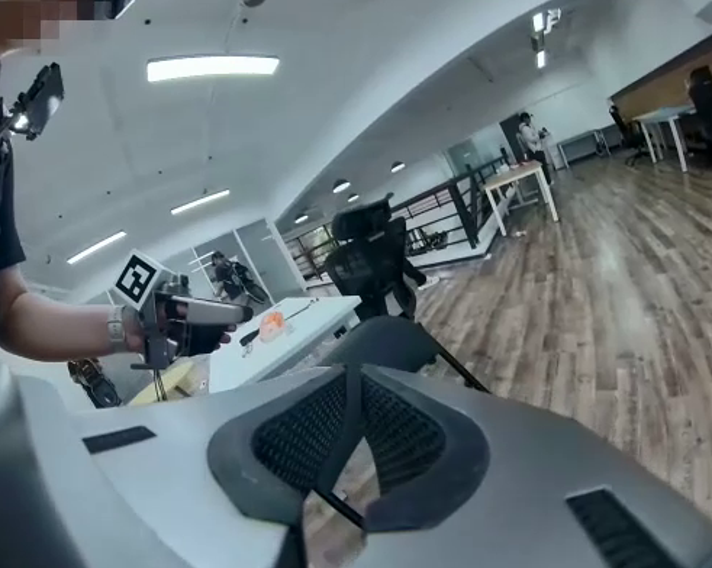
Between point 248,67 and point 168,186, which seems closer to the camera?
point 248,67

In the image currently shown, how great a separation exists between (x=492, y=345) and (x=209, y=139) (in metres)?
4.668

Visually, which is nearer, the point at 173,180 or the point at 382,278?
the point at 382,278

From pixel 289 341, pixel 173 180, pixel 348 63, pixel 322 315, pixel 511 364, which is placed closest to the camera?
pixel 289 341

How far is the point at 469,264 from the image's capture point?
2.525 m

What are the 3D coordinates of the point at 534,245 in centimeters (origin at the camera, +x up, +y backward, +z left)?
(37.6, -202.6, -198.1)

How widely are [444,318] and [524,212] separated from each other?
9.780 feet

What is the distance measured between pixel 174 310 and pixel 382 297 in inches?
40.22

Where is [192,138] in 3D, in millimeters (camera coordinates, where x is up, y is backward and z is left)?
(2296, -2552, 2671)

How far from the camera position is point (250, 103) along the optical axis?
100.26 inches

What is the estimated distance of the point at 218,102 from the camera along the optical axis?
2.189 m

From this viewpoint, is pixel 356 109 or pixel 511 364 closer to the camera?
pixel 511 364

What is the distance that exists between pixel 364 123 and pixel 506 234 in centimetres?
254.3

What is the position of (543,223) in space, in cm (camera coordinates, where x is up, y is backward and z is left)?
(73.5, -235.1, -251.4)

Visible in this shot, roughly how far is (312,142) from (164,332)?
13.274ft

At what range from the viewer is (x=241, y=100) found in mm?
2399

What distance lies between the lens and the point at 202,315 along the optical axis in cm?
26.3

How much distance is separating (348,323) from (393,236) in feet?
1.704

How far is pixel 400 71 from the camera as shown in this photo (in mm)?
1836

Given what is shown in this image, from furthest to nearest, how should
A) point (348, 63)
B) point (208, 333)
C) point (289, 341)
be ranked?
1. point (348, 63)
2. point (289, 341)
3. point (208, 333)

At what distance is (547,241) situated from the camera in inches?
76.18

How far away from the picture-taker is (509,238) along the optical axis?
2564 millimetres

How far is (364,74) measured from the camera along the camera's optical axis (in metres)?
2.116
